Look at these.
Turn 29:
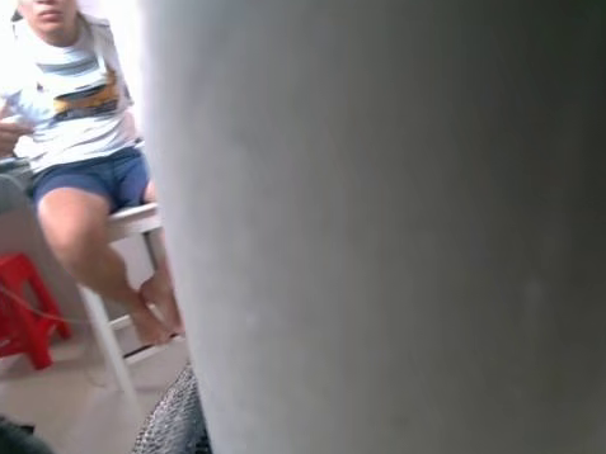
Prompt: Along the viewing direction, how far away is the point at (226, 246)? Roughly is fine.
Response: Approximately 2 in

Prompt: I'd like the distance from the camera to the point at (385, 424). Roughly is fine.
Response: Approximately 2 in

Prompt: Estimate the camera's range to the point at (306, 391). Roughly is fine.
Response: Approximately 2 in

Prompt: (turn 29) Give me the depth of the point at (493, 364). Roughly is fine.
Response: Approximately 2 in

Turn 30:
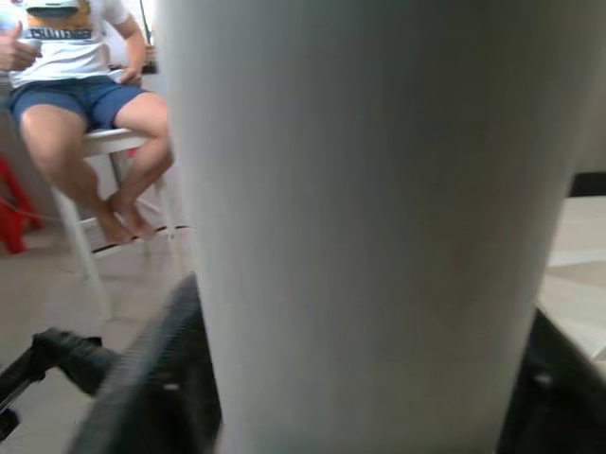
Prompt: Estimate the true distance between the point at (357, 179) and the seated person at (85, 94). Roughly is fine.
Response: Approximately 47 in

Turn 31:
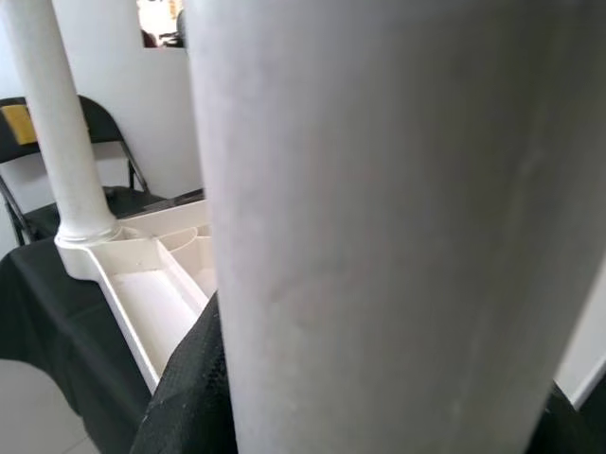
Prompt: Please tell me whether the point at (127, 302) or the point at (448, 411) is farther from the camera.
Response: The point at (127, 302)

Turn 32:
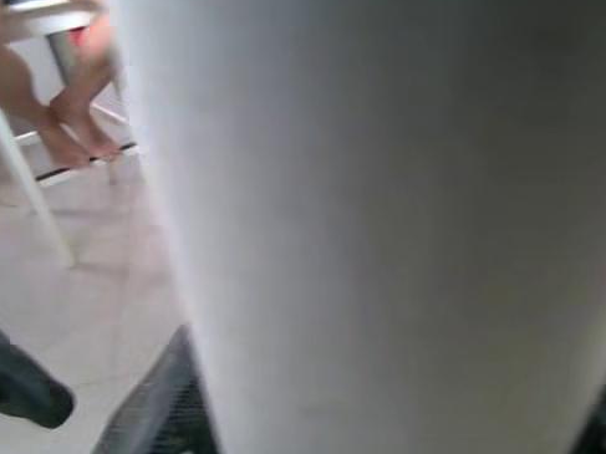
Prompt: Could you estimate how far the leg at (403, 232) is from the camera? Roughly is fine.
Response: Approximately 2 in

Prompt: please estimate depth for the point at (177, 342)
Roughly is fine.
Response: Approximately 3 in

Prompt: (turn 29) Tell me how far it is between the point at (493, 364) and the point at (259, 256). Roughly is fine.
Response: Approximately 1 in

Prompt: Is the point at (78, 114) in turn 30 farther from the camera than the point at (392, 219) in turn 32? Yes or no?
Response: Yes

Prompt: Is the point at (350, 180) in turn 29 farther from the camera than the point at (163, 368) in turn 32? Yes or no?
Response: No

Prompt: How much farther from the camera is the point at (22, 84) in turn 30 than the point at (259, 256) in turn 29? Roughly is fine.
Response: 38 in

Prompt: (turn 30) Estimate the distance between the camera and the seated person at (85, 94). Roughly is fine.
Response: Approximately 40 in

